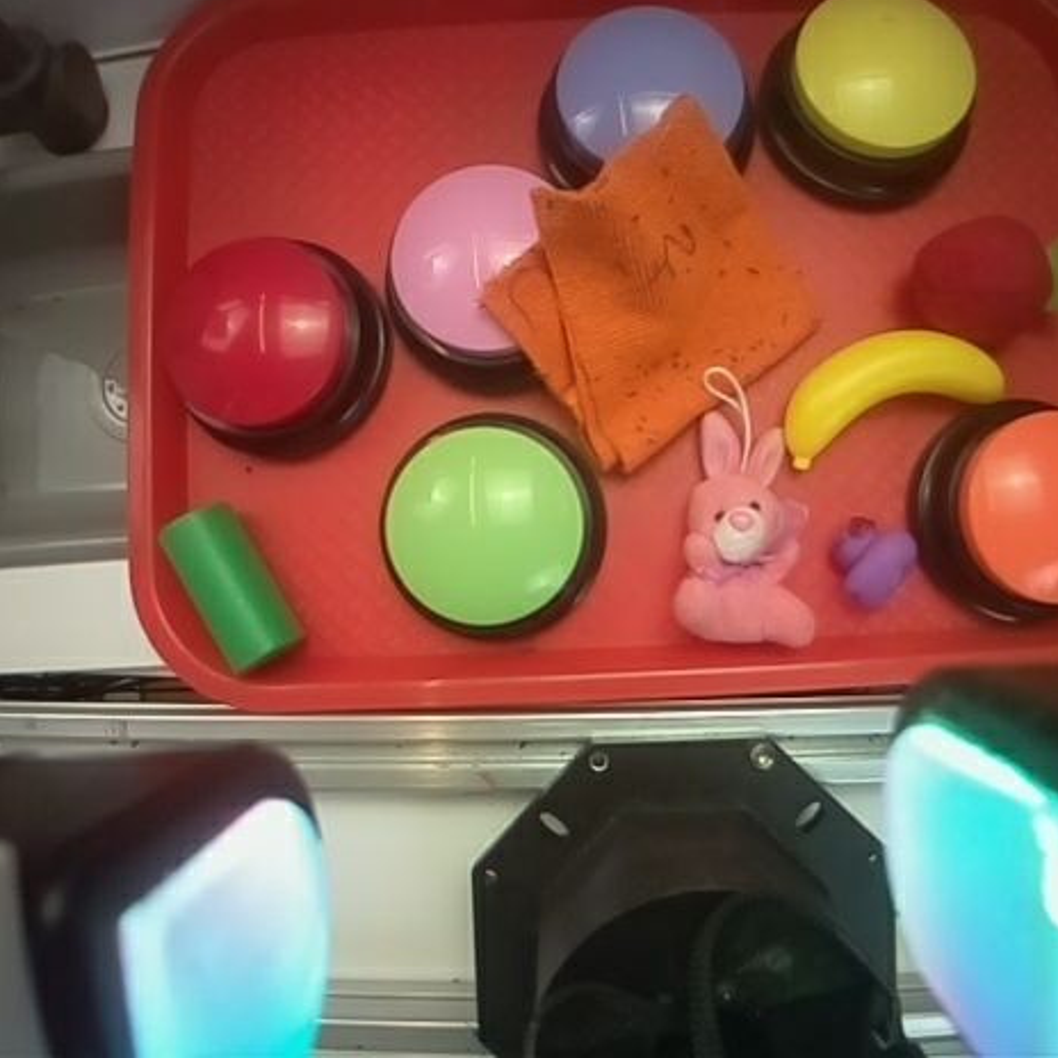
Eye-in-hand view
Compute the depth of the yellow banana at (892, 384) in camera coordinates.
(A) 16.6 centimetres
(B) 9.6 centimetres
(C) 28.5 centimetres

C

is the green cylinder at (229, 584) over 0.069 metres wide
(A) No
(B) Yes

A

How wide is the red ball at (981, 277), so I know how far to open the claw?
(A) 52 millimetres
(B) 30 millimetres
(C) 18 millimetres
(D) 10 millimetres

A

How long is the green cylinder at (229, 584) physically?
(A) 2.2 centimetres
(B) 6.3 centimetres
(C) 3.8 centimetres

B

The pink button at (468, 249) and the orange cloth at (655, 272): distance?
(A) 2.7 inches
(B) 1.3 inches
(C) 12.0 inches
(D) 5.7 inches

A

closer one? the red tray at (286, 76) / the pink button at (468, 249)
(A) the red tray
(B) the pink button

B

